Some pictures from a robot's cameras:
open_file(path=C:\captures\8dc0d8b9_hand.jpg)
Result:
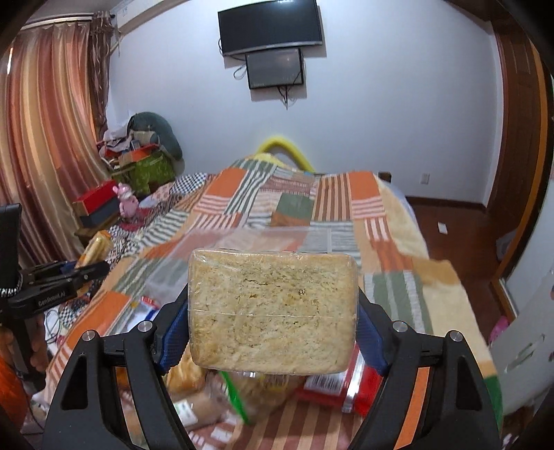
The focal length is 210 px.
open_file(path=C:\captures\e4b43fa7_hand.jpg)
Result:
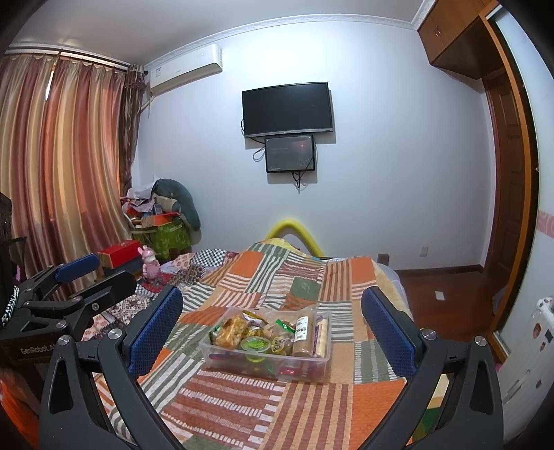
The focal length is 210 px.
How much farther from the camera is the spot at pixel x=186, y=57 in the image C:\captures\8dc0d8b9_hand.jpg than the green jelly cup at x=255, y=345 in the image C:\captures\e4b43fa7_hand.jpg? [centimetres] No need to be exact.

86 cm

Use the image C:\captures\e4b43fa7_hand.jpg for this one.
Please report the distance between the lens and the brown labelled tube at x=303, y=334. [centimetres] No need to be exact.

36 cm

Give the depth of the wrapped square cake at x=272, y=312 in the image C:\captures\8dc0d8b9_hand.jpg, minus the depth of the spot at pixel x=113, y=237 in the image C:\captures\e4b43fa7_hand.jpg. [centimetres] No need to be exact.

-151 cm

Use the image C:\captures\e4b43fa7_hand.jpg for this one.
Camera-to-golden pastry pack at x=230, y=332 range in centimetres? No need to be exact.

37 cm

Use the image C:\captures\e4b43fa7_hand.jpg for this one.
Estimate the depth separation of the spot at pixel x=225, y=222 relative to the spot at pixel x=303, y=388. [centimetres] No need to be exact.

166 cm

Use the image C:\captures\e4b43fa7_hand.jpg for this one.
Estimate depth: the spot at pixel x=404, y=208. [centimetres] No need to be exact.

157 cm

